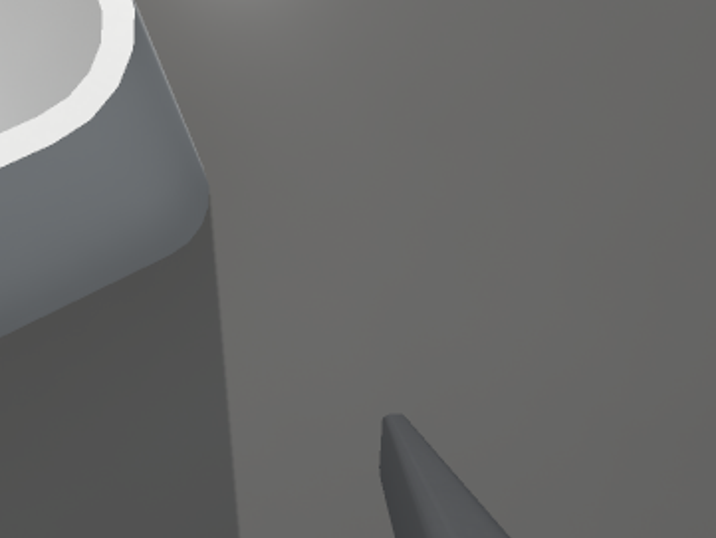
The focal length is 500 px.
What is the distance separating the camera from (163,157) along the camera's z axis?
0.078m

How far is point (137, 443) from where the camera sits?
10.4 cm

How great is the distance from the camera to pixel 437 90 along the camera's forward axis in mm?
130

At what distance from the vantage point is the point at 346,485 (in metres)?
0.109

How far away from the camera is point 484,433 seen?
0.116 m

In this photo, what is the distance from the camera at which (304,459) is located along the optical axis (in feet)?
0.358

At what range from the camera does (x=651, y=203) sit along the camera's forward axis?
133mm

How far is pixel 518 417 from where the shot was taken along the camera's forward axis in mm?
118

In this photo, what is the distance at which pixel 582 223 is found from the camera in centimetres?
12.9

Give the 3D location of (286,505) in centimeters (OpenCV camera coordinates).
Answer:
(-1.6, 5.2, 10.7)

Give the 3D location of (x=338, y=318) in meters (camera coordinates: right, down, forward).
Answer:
(-0.005, 0.012, 0.116)

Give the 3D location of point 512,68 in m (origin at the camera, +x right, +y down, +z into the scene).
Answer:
(0.038, -0.050, 0.134)
